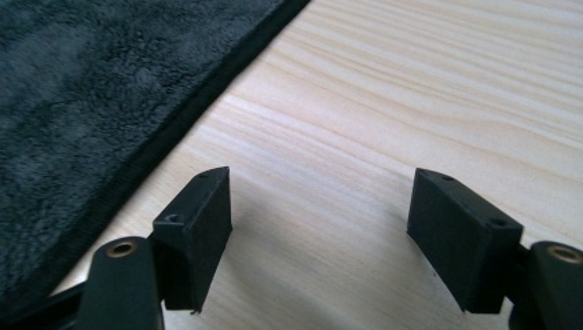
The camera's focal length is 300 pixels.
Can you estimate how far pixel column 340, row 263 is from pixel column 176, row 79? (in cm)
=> 10.8
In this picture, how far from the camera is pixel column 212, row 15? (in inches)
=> 6.3
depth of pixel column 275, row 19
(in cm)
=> 15.9
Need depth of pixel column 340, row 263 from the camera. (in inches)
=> 4.1
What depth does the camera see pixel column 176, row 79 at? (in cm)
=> 13.9
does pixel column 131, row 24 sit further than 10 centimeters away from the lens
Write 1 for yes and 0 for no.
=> 1
